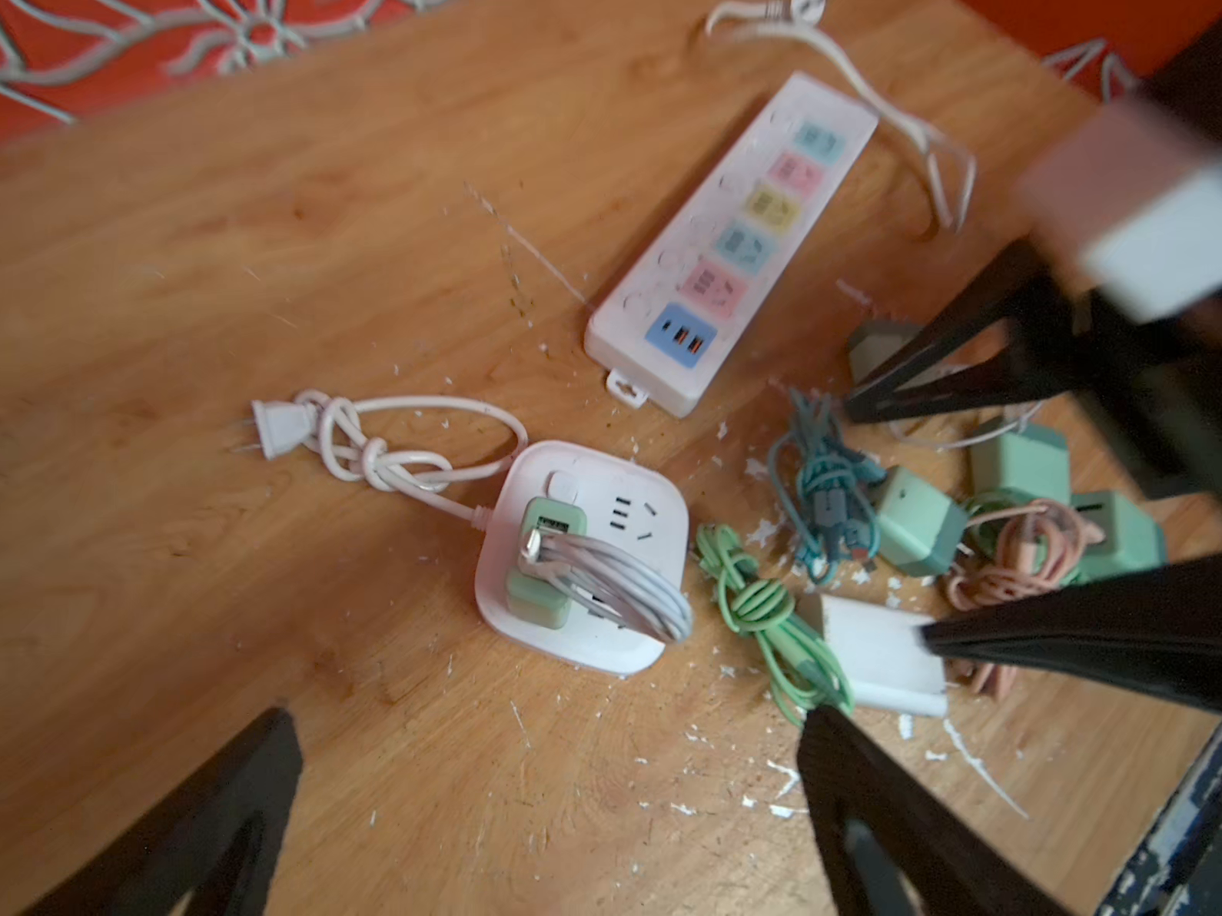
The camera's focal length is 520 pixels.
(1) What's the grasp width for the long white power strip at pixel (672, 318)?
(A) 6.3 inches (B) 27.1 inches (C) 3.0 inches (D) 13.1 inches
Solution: (C)
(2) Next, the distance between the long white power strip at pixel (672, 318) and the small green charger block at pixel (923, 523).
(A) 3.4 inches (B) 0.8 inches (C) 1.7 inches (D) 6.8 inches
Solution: (D)
